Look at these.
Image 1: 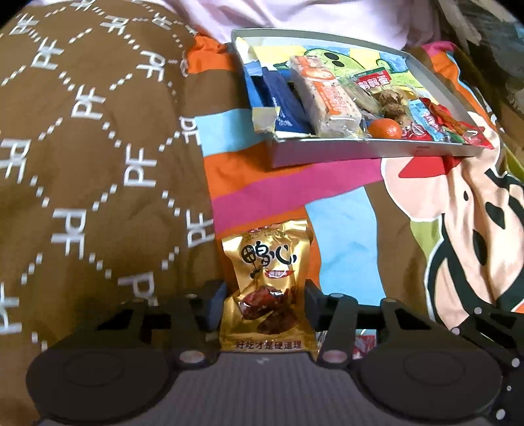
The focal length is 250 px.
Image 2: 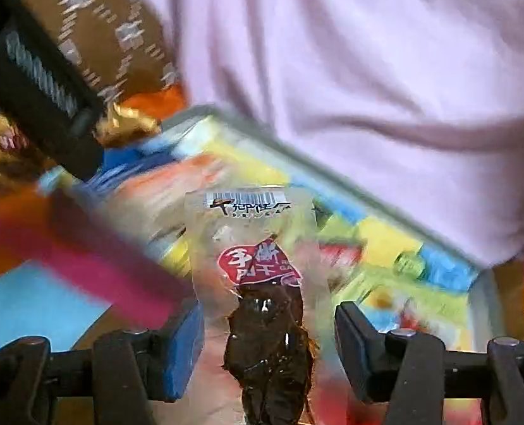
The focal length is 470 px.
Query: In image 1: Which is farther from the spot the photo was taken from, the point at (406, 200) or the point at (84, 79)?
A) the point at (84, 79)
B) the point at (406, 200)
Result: B
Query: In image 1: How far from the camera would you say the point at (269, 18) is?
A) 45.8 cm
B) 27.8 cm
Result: B
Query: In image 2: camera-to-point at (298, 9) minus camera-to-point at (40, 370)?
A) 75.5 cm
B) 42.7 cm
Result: B
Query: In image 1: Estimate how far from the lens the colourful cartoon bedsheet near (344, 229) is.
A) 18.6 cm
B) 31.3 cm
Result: A
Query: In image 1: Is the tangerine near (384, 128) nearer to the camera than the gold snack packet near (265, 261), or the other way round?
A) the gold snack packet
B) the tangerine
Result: A
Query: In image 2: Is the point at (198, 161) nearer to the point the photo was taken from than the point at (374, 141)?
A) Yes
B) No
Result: A
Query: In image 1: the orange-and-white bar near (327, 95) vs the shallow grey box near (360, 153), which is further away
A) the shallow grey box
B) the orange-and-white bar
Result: A
